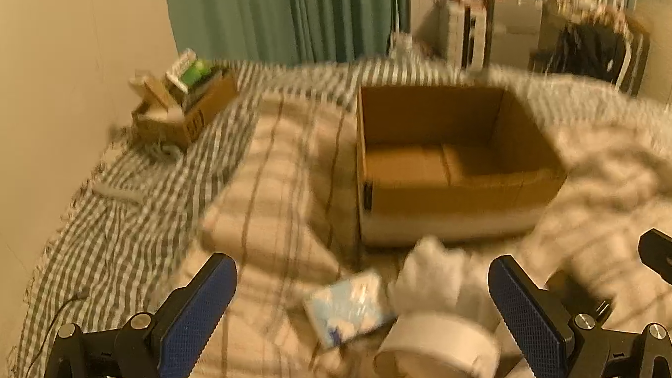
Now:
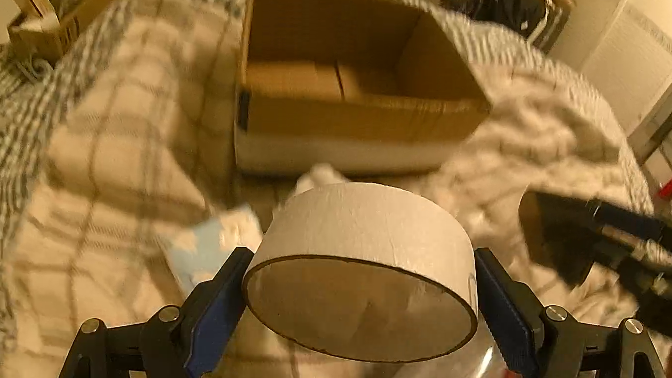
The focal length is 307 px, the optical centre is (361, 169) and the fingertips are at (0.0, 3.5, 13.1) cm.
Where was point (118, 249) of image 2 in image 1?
[264, 300]
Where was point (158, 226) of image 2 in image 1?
[298, 284]
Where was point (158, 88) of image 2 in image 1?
[293, 179]
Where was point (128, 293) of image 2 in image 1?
[272, 332]
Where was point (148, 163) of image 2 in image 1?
[292, 237]
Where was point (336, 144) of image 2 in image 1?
[444, 219]
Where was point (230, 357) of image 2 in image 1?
out of view
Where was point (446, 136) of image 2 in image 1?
[531, 202]
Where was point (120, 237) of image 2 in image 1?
[265, 291]
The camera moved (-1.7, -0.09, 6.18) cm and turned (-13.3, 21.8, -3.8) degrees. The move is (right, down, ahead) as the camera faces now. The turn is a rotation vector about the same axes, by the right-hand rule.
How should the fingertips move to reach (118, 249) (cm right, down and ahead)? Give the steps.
Match in image 1: (264, 300)
Lens distortion: too large to triangulate
Depth by eye ≈ 15.9 cm
Right of the camera ≈ -17.1 cm
Down from the camera ≈ 5.6 cm
Offset = (right, down, depth) − fingertips = (-17.1, 5.6, 15.9) − (0.0, 3.5, 13.1) = (-17.1, 2.1, 2.8) cm
Between the fingers? no
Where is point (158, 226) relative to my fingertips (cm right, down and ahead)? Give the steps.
Match in image 1: (298, 284)
Lens distortion: too large to triangulate
Depth by eye ≈ 19.0 cm
Right of the camera ≈ -15.1 cm
Down from the camera ≈ 4.3 cm
Offset = (right, down, depth) − fingertips = (-15.1, 4.3, 19.0) − (0.0, 3.5, 13.1) = (-15.1, 0.8, 5.9) cm
Between the fingers? no
